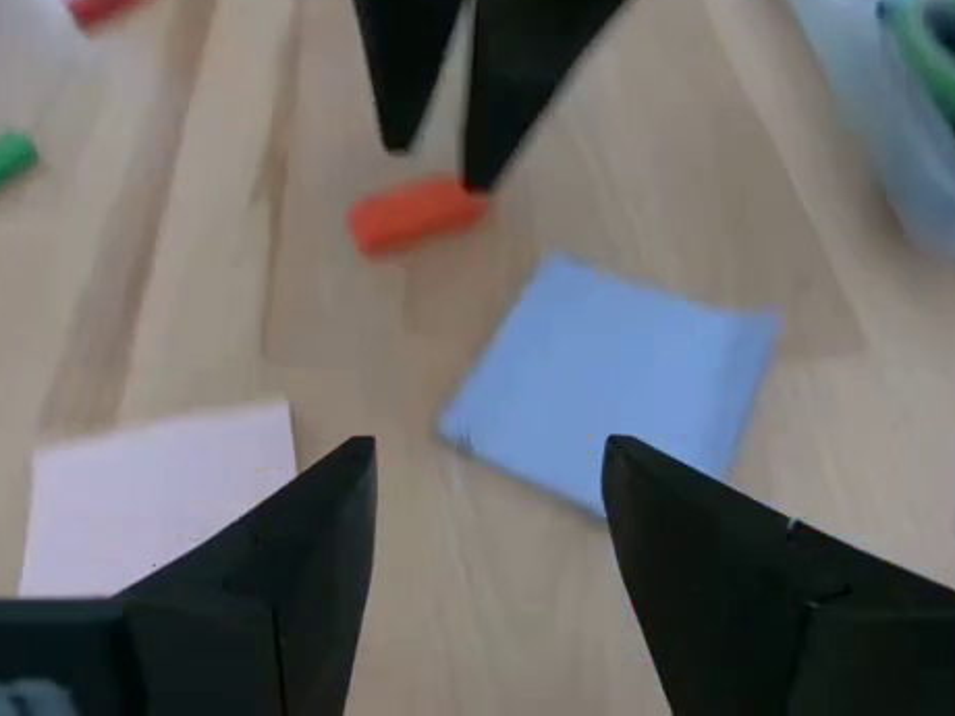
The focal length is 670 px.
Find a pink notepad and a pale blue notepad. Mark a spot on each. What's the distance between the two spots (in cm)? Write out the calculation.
Pink notepad: pixel (142, 488), depth ≈ 18.7 cm
Pale blue notepad: pixel (613, 360), depth ≈ 20.2 cm
Gap in the image plane ≈ 14.0 cm
Depth gap = 20.2 - 18.7 = 1.5 cm
Total distance = sqrt(gap in the image plane^2 + depth gap^2) = sqrt(14.0^2 + 1.5^2) = 14.1 cm
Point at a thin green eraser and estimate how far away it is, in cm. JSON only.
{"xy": [3, 156], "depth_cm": 28.3}
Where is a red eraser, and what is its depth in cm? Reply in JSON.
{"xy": [424, 208], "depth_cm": 24.1}
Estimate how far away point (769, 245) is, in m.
0.224
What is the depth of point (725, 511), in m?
0.076
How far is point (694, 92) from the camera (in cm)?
27.1
